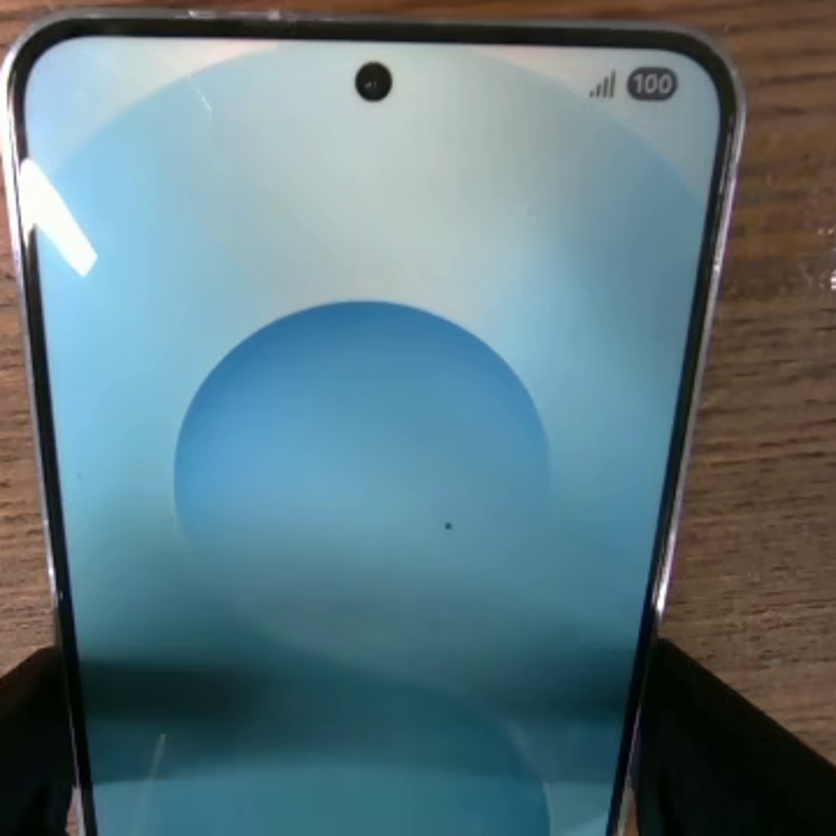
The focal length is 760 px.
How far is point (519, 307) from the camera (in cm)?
7.4
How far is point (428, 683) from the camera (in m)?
0.086
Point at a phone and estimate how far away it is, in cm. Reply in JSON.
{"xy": [368, 221], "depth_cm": 7.2}
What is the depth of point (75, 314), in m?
0.074
